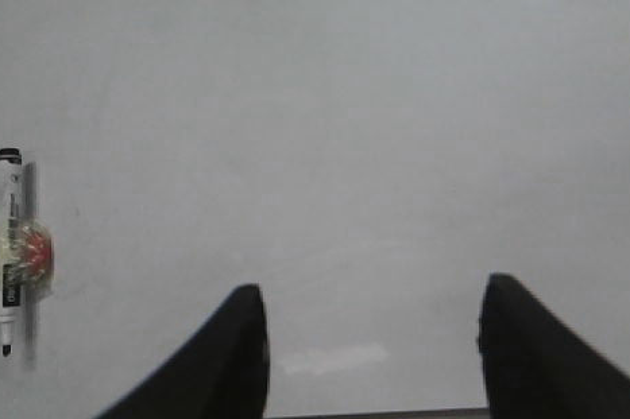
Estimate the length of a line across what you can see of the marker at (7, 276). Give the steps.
Real span ≈ 14.4 cm
Edge pixels: (6, 355), (9, 148)
Span in the image = √((9 − 6)² + (355 − 148)²) = 207 px
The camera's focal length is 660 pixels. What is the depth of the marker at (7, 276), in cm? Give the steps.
Distance from the camera = focal length × real span / span in the image = 660 × 14.4 / 207 = 45.9 cm
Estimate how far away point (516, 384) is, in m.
0.104
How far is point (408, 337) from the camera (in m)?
0.327
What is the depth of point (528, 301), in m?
0.105
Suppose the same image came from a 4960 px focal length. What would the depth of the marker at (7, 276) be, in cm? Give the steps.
Distance from the camera = focal length × real span / span in the image = 4960 × 14.4 / 207 = 345.0 cm
